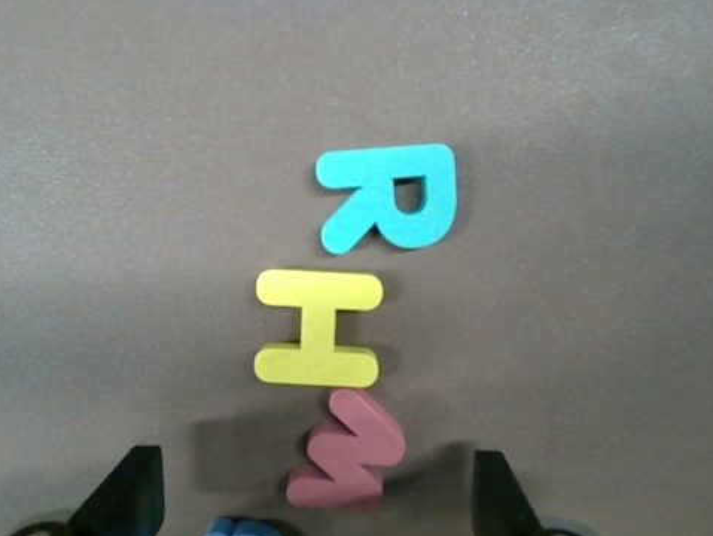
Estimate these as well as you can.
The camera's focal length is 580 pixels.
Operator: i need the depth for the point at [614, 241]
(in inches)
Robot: 5.9 in
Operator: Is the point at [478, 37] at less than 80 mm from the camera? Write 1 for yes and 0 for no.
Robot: 0
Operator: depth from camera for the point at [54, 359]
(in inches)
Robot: 6.2 in
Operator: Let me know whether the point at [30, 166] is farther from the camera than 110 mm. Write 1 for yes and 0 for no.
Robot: 1
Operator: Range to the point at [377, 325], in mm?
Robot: 154 mm
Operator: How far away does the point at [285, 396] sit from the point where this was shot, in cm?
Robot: 15.7 cm
